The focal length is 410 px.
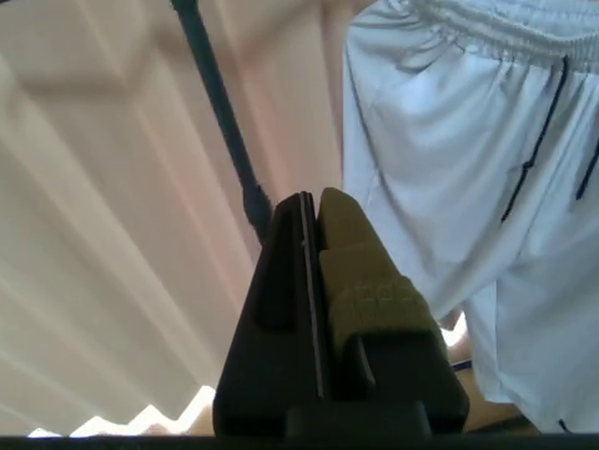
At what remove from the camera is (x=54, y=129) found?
0.55 metres

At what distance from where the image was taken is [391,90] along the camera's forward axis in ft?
1.70

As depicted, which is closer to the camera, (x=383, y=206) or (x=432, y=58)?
(x=432, y=58)

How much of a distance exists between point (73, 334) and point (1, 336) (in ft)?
0.48

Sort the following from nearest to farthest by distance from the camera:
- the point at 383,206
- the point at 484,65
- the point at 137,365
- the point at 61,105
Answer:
1. the point at 484,65
2. the point at 61,105
3. the point at 383,206
4. the point at 137,365

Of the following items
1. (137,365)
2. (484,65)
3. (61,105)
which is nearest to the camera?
(484,65)

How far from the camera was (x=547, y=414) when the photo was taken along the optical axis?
0.71 metres

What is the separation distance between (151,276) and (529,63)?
2.243 feet

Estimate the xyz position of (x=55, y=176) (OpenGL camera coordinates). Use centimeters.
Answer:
(-38.5, 7.6, -62.6)

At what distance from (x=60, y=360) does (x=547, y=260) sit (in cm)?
104.7

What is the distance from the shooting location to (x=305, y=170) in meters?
0.74

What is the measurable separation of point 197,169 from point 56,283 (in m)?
0.40

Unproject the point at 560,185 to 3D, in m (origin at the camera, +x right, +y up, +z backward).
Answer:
(0.271, 0.041, -0.436)

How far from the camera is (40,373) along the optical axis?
1.00 metres

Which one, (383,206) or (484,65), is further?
(383,206)

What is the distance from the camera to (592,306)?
1.704 feet

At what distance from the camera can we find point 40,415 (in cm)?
116.7

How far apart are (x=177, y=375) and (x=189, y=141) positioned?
31.18 inches

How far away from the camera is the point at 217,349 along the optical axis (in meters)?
1.02

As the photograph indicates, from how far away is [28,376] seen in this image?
3.311 ft

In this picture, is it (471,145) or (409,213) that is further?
(409,213)

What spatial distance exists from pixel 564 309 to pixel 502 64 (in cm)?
34.9

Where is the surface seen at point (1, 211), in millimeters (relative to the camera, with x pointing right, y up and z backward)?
(-502, 22, -665)
